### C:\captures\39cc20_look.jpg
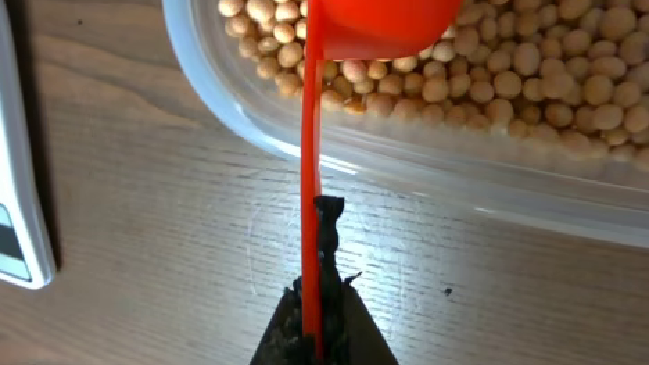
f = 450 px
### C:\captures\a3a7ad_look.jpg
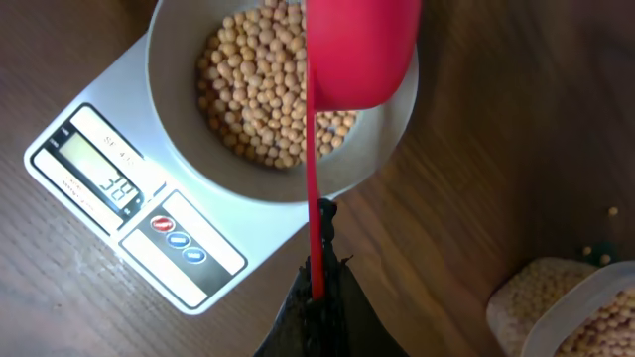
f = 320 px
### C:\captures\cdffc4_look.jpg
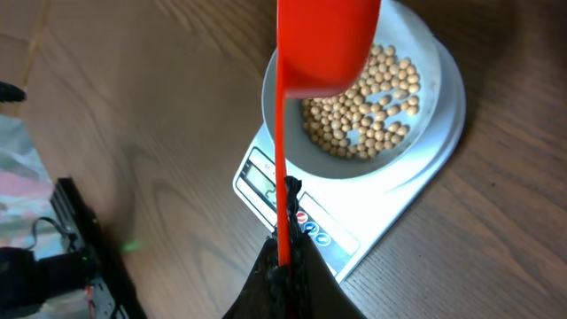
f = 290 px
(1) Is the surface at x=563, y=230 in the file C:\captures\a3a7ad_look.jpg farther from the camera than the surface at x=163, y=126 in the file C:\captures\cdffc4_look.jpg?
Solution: No.
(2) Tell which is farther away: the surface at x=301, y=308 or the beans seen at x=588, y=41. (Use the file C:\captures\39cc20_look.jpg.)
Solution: The beans seen at x=588, y=41.
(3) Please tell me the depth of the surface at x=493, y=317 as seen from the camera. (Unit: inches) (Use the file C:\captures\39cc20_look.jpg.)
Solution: 7.6 inches.
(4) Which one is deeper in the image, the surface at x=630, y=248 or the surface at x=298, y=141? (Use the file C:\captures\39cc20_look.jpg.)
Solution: The surface at x=630, y=248.
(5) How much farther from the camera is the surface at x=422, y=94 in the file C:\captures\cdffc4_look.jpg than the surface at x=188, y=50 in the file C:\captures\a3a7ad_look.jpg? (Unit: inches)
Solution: 1.4 inches.
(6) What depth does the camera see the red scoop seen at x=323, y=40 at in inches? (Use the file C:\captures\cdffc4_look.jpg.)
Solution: 3.7 inches.
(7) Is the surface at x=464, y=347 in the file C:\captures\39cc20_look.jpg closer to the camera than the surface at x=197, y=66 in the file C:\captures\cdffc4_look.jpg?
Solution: Yes.
